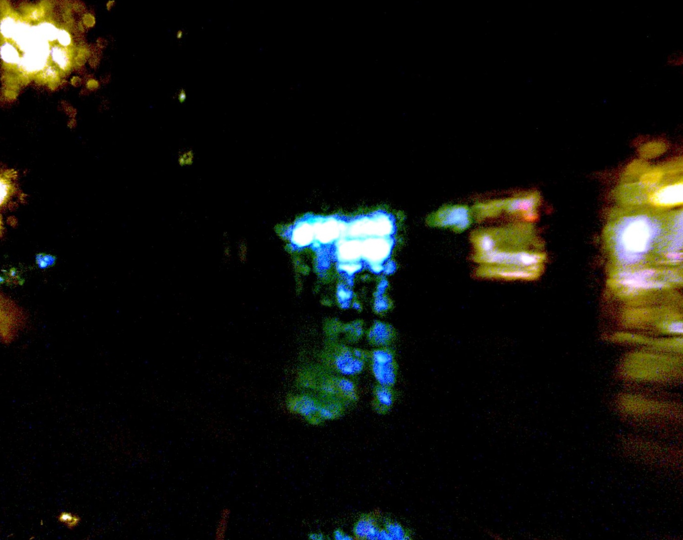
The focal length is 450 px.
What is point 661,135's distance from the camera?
9.19 metres

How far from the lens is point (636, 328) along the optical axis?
10.3 m

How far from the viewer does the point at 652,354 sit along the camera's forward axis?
9.27 metres

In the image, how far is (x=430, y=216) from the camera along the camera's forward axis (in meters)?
12.2

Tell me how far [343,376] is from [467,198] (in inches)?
198

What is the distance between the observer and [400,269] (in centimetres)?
1285

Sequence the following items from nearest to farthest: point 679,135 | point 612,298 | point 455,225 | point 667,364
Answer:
point 667,364 < point 679,135 < point 612,298 < point 455,225

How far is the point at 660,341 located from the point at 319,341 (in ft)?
19.8

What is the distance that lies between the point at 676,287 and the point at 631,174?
252 centimetres

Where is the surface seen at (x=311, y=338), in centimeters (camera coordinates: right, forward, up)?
(-81, 1106, -167)

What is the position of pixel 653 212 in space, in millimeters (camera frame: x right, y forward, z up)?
(5338, 9790, 998)

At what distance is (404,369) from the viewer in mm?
7841

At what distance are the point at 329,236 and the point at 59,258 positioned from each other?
49918 millimetres

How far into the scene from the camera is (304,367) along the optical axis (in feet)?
25.6

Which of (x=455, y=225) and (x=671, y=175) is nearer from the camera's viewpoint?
(x=671, y=175)

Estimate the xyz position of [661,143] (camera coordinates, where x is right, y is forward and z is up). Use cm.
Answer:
(512, 922, 209)

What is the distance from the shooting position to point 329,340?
10.7 m

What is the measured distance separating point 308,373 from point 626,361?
5142 mm

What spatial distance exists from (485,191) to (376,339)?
3.85 metres

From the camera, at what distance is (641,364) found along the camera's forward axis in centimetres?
841

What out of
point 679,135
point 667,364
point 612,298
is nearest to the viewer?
point 667,364

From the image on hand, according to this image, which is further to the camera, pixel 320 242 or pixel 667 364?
pixel 320 242

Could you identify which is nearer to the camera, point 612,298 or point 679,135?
point 679,135
